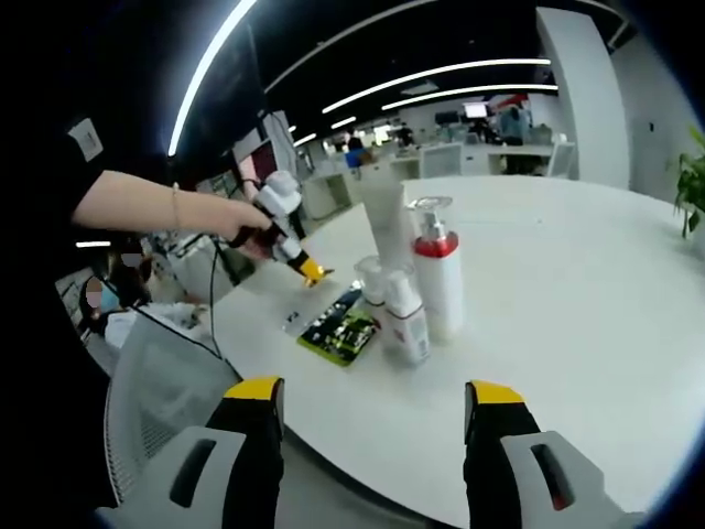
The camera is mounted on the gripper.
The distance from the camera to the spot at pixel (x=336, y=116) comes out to 4398 mm.
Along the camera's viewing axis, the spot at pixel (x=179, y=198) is 224 mm out.
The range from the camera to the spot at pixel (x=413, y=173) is 2479 mm.
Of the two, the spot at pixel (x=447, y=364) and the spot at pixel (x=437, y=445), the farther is the spot at pixel (x=447, y=364).
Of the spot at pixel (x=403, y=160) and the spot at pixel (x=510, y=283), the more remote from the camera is the spot at pixel (x=403, y=160).
